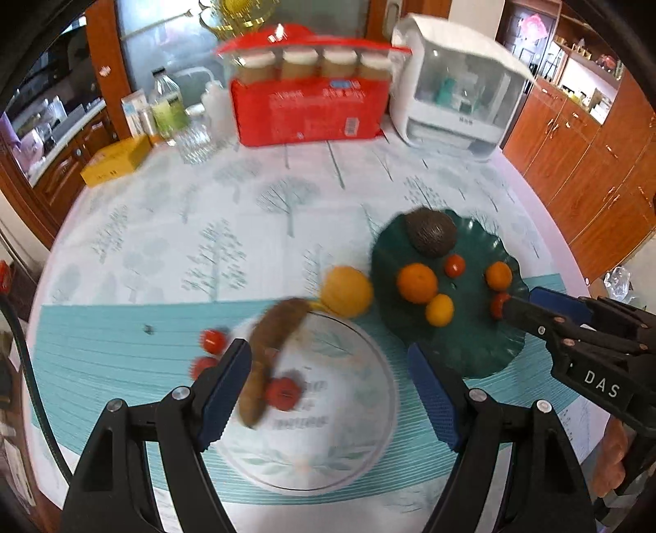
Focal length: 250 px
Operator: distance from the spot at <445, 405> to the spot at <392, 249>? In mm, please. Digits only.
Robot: 251
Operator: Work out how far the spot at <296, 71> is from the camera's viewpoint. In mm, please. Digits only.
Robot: 301
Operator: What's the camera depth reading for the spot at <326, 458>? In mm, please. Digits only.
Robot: 201
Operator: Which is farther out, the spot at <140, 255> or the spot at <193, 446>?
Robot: spot at <140, 255>
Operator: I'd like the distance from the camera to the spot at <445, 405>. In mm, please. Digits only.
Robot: 72
